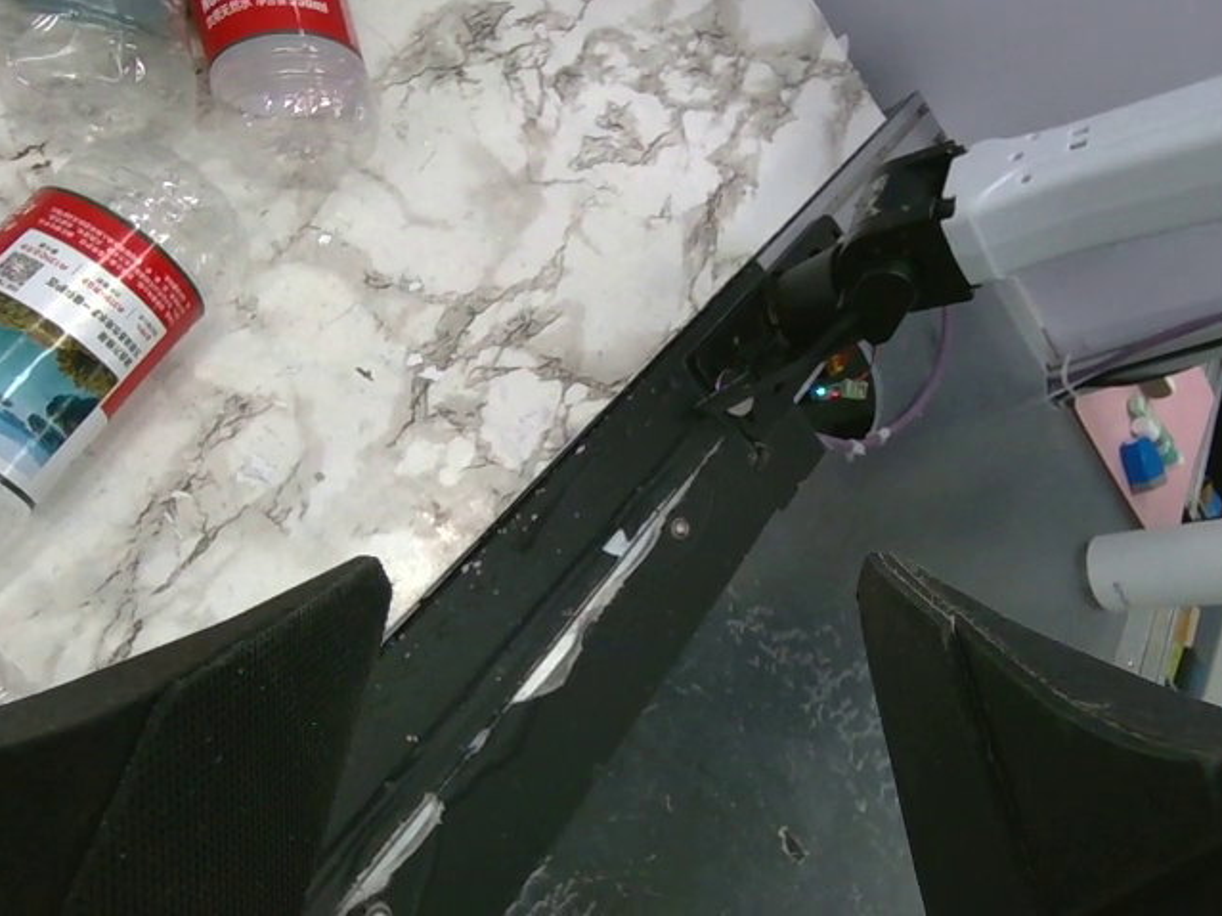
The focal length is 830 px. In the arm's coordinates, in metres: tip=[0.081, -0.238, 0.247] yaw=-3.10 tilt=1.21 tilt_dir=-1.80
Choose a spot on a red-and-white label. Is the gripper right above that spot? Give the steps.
Red-and-white label: pixel (14, 356)
Going straight down, the gripper lands at: (292, 629)
Gap right in the image: about -0.103 m
Gap up in the image: about 0.075 m
Image right, in the arm's axes = (cos(yaw), sin(yaw)) = (cos(-3.10), sin(-3.10)) = (-0.999, -0.042)
Image up, in the arm's axes = (-sin(yaw), cos(yaw)) = (0.042, -0.999)
Move = gap right * image right + gap up * image up = -0.103 * (-0.999, -0.042) + 0.075 * (0.042, -0.999) = (0.106, -0.071) m
Target = tip + move = (0.081, -0.238) + (0.106, -0.071) = (0.187, -0.309) m
Distance to move = sqrt(0.106^2 + (-0.071)^2) = 0.128 m
Lined up (within 0.02 m)? 0.128 >= 0.02, so no
